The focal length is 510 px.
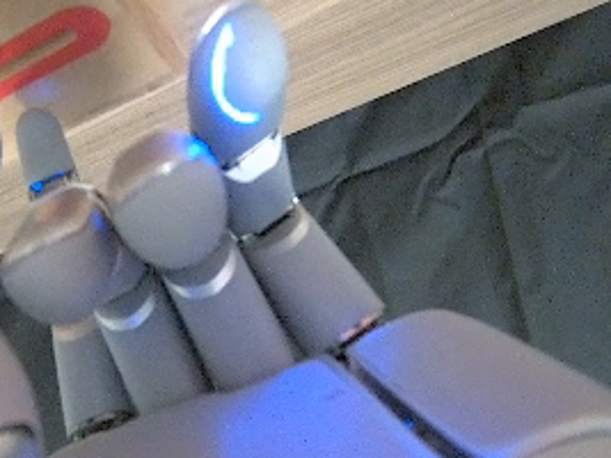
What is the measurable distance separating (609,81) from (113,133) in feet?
1.366

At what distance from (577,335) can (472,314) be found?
0.254 ft

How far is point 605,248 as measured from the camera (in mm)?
517

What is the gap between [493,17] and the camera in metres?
0.445

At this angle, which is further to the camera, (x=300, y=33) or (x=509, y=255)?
(x=509, y=255)

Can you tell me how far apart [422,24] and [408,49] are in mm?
29

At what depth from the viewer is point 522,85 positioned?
0.538 meters

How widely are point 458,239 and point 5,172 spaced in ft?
1.329

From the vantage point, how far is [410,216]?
538 millimetres

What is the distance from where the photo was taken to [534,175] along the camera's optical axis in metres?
0.529

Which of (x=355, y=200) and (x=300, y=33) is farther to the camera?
(x=355, y=200)

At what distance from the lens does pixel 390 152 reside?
54.5 centimetres

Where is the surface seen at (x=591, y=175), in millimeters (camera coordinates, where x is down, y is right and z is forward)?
(-37, 225, 524)

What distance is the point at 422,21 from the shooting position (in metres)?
0.405

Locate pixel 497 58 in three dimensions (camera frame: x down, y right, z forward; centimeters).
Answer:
(-13.6, 15.8, 54.0)

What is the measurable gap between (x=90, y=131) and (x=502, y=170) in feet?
1.202

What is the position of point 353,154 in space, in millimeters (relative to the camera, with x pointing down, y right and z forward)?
(-66, 40, 549)

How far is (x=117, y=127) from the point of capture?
36.4 cm

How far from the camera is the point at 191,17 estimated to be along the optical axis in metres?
0.288

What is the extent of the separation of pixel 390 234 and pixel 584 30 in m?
0.214

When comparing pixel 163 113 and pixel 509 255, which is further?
pixel 509 255
